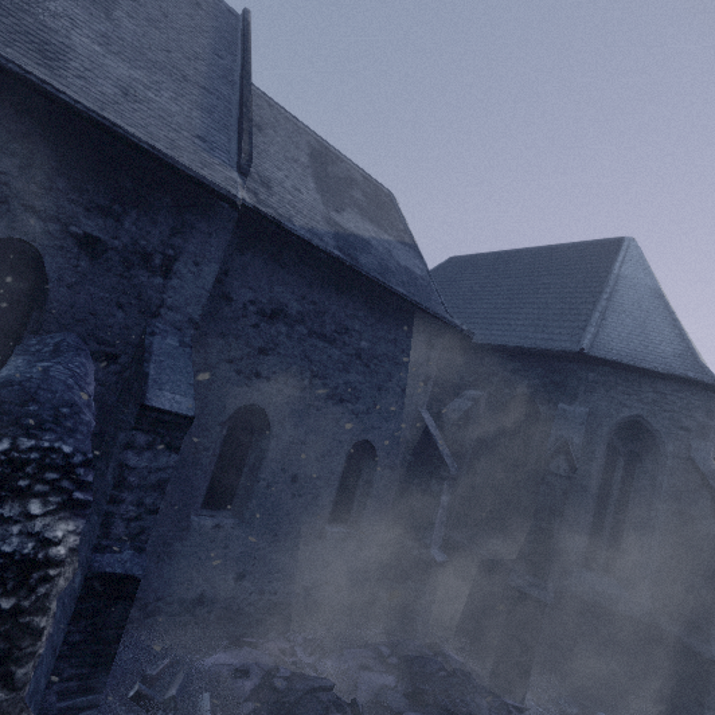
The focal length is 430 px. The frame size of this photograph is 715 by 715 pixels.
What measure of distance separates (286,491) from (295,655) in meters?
2.90

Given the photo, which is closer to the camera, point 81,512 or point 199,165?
point 81,512

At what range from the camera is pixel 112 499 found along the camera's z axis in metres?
4.92

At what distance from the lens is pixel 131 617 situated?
6.64m

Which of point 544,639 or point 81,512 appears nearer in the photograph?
point 81,512

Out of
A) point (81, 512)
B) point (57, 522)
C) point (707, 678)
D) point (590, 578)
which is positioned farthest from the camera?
point (590, 578)

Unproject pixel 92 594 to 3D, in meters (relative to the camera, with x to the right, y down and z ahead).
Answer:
(-2.98, 2.65, 4.72)

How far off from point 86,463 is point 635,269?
14171mm

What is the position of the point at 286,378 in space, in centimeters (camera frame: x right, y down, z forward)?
(-135, 37, 804)

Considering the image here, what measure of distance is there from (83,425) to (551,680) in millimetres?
10564

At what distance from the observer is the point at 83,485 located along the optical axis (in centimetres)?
276

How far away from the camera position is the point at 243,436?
7803 millimetres

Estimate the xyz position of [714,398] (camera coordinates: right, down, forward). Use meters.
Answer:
(7.96, 0.89, 10.16)

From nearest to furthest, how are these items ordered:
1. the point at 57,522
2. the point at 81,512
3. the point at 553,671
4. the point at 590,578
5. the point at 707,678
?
the point at 57,522 < the point at 81,512 < the point at 707,678 < the point at 553,671 < the point at 590,578

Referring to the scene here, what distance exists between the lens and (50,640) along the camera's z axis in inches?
194

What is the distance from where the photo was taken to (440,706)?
22.5 feet

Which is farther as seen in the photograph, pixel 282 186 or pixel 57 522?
pixel 282 186

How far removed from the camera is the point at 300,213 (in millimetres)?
8233

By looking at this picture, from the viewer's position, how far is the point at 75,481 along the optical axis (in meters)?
2.73

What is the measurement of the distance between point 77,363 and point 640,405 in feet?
36.1

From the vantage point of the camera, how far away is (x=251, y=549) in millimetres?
7895

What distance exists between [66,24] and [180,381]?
531 centimetres

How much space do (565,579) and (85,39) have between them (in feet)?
43.3
